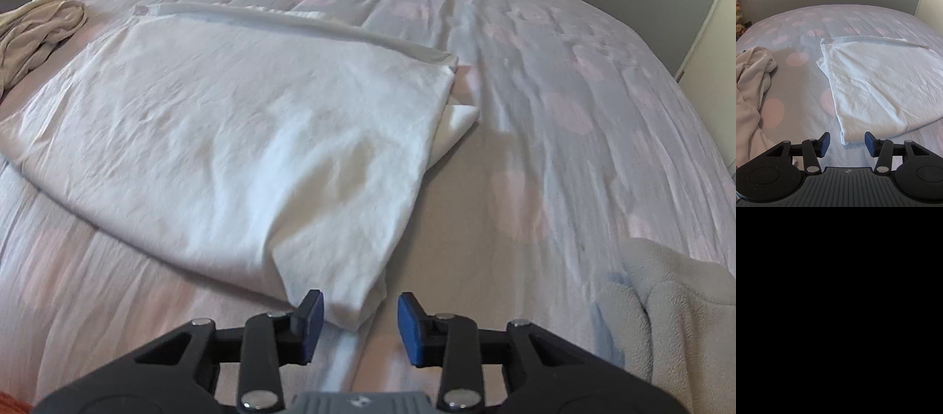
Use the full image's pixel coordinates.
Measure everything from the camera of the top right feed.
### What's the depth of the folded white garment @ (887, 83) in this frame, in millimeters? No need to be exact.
263 mm

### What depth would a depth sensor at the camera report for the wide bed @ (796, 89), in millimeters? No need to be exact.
257 mm

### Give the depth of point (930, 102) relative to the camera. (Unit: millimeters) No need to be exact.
240 mm

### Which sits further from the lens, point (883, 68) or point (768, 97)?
point (883, 68)

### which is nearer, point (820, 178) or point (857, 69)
point (820, 178)

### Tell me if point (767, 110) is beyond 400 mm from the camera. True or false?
false

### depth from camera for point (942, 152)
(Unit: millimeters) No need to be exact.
177 mm

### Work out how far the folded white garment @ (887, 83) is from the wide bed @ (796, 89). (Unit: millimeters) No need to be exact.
213 mm

